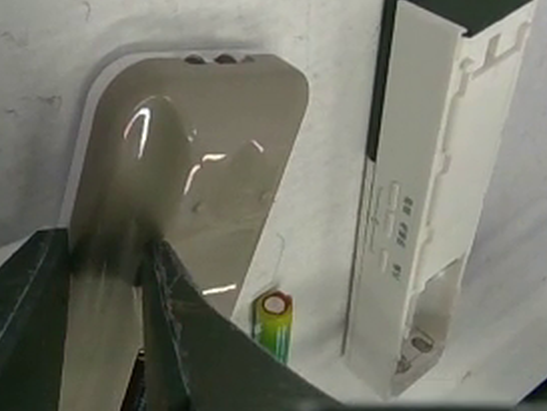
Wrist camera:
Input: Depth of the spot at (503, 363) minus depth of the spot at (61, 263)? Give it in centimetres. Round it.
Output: about 33 cm
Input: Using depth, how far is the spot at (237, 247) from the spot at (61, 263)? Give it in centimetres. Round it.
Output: about 5 cm
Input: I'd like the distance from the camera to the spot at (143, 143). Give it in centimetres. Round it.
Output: about 14 cm
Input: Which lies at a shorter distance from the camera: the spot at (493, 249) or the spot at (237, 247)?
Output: the spot at (237, 247)
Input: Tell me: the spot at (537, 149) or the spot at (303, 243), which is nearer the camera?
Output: the spot at (303, 243)
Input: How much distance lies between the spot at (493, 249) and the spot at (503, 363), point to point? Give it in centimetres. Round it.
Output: about 14 cm
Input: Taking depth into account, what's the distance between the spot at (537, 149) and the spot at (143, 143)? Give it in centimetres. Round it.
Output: about 21 cm
